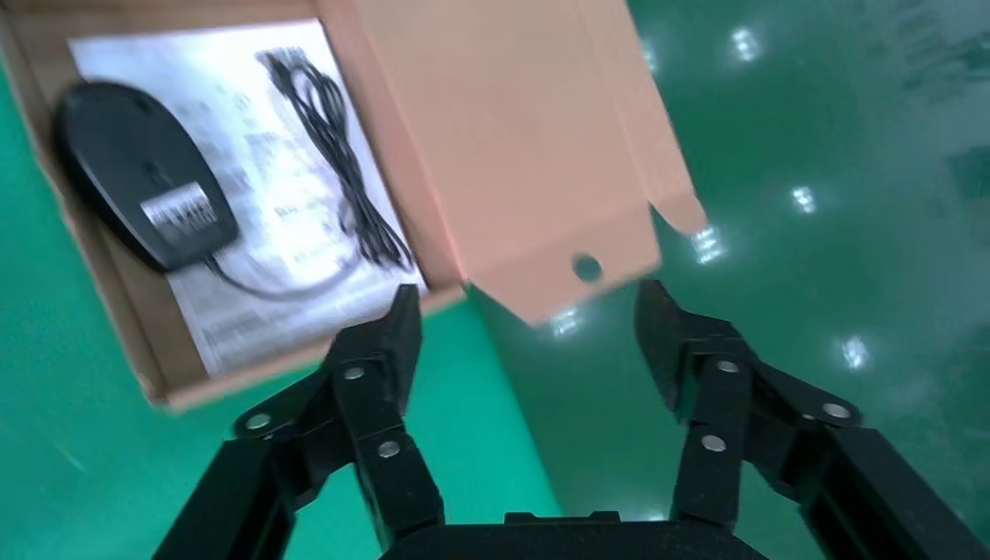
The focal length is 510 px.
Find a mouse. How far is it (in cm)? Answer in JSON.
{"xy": [140, 176], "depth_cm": 26.3}
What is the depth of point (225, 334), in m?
0.30
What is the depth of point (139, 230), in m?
0.26
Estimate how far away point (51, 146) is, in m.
0.26
